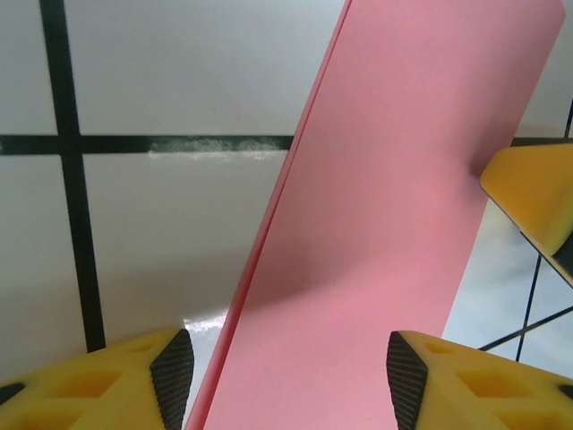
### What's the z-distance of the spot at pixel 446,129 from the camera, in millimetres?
124

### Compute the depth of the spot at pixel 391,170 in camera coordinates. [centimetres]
11.6

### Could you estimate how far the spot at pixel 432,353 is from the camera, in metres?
0.076

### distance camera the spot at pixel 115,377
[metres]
0.070

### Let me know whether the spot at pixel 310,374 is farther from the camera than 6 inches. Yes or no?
no

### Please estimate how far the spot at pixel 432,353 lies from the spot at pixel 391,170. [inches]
2.4

